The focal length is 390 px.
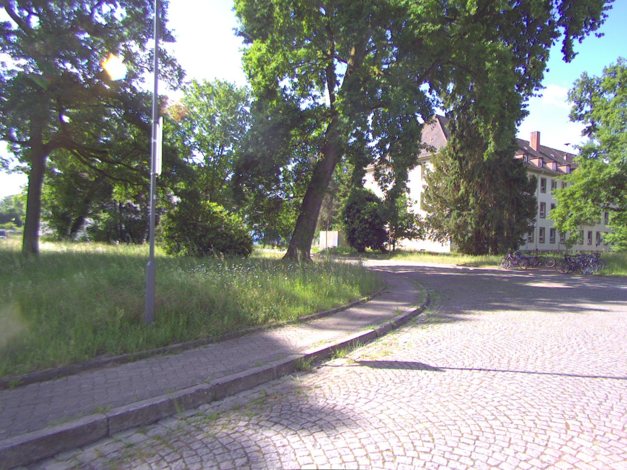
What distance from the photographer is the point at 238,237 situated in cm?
2437

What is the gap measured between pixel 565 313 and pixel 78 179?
156 ft

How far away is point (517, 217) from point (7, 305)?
107 feet

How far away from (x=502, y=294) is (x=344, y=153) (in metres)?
7.16

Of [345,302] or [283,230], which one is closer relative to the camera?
[345,302]

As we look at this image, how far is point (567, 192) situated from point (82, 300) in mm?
46453

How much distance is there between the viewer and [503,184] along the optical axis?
31.5 m

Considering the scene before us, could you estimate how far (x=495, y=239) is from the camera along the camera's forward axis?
123 ft

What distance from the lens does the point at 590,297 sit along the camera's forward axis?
1083 cm

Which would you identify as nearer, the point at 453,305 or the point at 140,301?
the point at 140,301

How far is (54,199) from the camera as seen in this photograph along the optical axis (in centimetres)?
3798

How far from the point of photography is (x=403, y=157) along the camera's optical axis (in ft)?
41.7

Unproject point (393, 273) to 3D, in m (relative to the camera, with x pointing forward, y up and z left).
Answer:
(17.09, -1.68, -3.56)

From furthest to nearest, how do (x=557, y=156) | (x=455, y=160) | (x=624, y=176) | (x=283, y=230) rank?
1. (x=557, y=156)
2. (x=624, y=176)
3. (x=455, y=160)
4. (x=283, y=230)

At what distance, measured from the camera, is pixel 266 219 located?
886 inches

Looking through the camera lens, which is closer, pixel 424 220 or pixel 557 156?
pixel 424 220

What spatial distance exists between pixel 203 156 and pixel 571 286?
38171 millimetres

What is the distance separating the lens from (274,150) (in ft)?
47.9

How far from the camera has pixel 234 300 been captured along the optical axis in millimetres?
6796

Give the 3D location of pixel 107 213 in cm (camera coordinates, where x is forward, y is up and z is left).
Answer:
(3747, 199, 1957)

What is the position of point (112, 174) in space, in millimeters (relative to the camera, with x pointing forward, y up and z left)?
(25272, 3767, 12869)

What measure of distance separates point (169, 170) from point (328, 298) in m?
17.0

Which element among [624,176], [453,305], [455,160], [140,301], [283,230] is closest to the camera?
[140,301]
